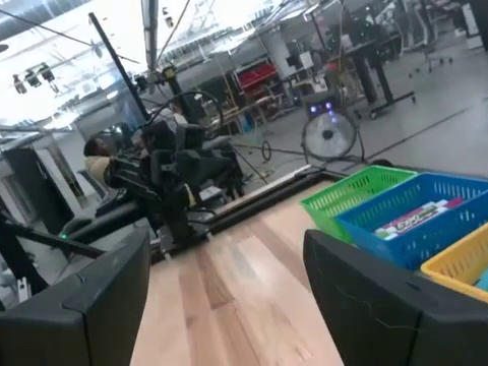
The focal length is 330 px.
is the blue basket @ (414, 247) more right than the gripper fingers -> Yes
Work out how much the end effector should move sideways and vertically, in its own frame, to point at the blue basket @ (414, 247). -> 9.4 in right / 5.6 in down
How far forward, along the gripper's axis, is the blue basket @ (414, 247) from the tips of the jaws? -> About 9.0 in
